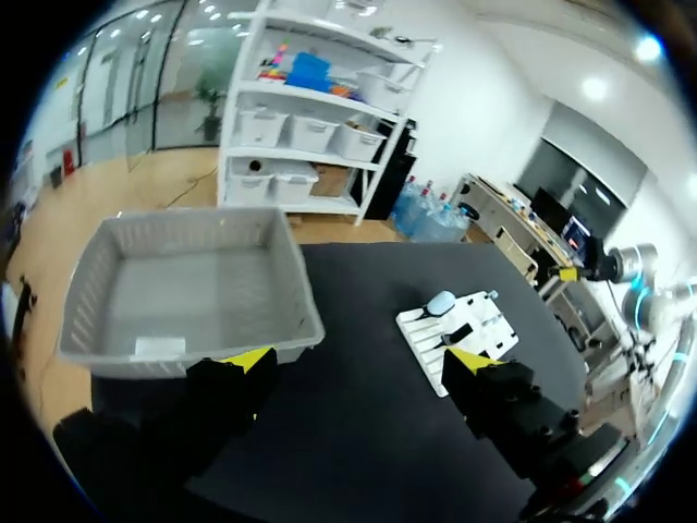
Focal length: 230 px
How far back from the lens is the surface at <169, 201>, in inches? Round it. That's 54 inches.
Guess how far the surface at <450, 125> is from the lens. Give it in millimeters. 1938 millimeters or so.
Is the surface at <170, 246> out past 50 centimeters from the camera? No
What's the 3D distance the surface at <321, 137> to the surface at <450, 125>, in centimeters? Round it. They're about 150 centimeters apart.
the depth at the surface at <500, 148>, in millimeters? I'd estimate 2366 millimeters.
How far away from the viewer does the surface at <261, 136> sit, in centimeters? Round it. Close to 114 centimeters.
